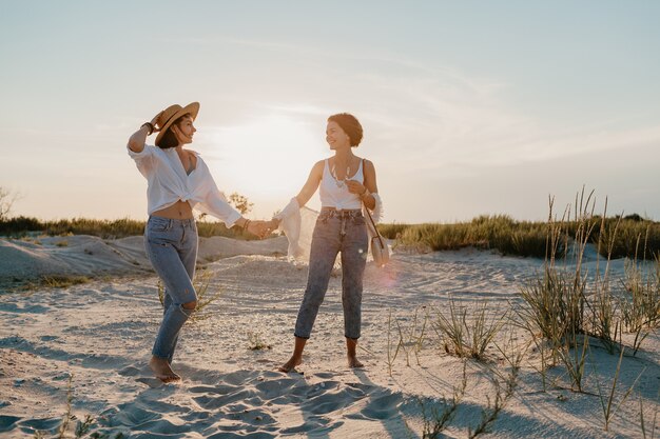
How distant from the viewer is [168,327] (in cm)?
479

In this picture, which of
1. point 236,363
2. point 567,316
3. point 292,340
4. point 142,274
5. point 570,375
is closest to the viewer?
point 570,375

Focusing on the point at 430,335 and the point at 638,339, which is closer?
the point at 638,339

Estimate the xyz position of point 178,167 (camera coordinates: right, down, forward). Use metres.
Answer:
(-1.13, -0.38, 4.75)

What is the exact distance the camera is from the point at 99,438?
3570 mm

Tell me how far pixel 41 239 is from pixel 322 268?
13.8 m

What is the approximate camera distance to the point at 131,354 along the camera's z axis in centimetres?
624

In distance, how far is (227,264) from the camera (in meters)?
14.1

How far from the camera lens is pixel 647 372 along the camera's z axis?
432cm

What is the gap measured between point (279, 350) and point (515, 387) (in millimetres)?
2883

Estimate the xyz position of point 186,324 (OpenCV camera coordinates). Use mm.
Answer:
(-1739, 1274, 7711)

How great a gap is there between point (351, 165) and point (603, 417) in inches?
106

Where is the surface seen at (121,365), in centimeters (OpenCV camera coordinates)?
(-188, 132, 577)

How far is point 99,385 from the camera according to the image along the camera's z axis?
498 cm

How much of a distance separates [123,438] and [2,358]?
237cm

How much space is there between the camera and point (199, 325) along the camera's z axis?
7738mm

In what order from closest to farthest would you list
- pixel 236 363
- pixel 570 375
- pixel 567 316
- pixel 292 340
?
pixel 570 375, pixel 567 316, pixel 236 363, pixel 292 340

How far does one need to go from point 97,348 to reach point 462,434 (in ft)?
13.9

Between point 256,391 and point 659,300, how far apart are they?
3687mm

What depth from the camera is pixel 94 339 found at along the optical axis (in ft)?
22.8

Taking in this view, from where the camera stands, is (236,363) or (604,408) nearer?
(604,408)

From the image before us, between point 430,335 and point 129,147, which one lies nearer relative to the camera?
point 129,147

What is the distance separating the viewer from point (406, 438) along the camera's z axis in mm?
3553
